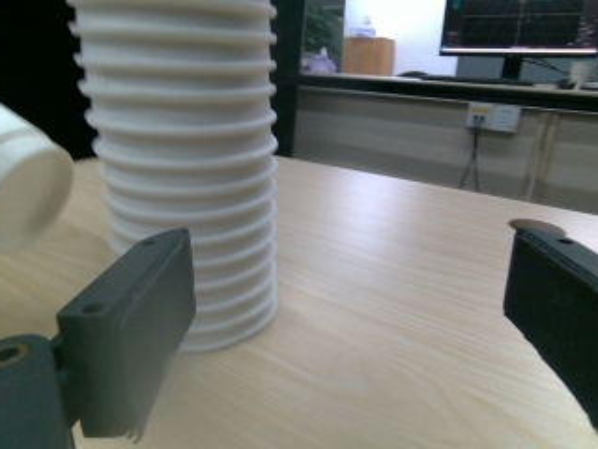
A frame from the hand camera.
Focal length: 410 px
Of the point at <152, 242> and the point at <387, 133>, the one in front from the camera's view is the point at <152, 242>.
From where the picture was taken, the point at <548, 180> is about 139.3 cm away.
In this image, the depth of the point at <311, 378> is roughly 19.1 cm.
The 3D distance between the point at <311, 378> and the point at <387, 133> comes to 155.3 cm.
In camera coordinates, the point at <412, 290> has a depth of 26.5 cm.
